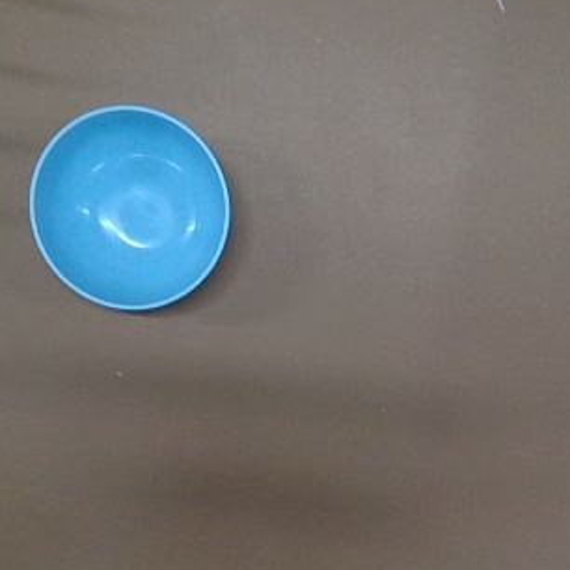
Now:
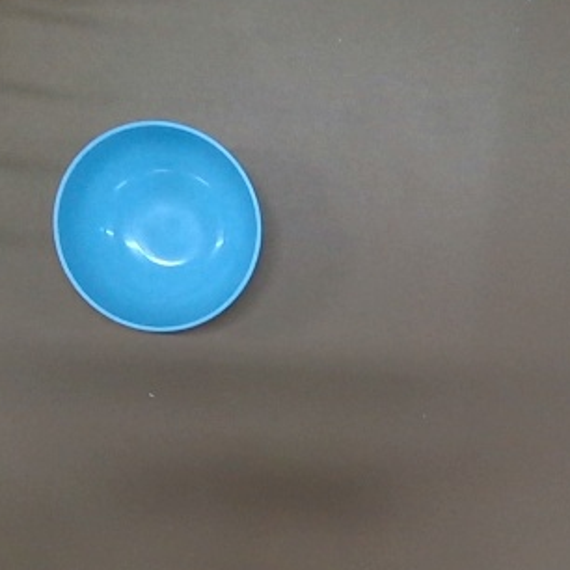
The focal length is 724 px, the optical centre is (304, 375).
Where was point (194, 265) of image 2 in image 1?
[165, 248]
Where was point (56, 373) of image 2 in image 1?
[28, 346]
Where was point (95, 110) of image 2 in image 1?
[80, 94]
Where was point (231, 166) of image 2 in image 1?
[204, 154]
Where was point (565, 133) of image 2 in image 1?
[533, 141]
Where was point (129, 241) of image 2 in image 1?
[104, 221]
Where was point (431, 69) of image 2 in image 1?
[405, 73]
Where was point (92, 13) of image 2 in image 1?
[81, 1]
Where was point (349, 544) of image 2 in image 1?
[304, 532]
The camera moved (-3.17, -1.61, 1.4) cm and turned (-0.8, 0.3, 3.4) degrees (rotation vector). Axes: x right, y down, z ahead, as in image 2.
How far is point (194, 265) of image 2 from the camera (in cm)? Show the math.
In image 1: (165, 248)
Lens distortion: small
Corrected for the turn = (165, 248) rotated by (0.8, -0.3, -3.4) degrees = (153, 246)
Shift in x = 153 − 194 = -41 px
Pixels from centre = 153 − 304 = -151 px
Depth = (focal length × move right − pixels from centre × move ahead) ÷ shift = (724 × (-3.17) − (-151) × 1.4) ÷ (-41) = (-2295.08 − (-211.4)) ÷ (-41) = -2083.68 ÷ (-41) = 50.8 cm
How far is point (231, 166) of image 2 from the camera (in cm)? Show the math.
In image 1: (204, 154)
Lens distortion: small
Corrected for the turn = (204, 154) rotated by (0.8, -0.3, -3.4) degrees = (186, 149)
Shift in x = 186 − 231 = -45 px
Pixels from centre = 186 − 304 = -118 px
Depth = (focal length × move right − pixels from centre × move ahead) ÷ shift = (724 × (-3.17) − (-118) × 1.4) ÷ (-45) = (-2295.08 − (-165.2)) ÷ (-45) = -2129.88 ÷ (-45) = 47.3 cm
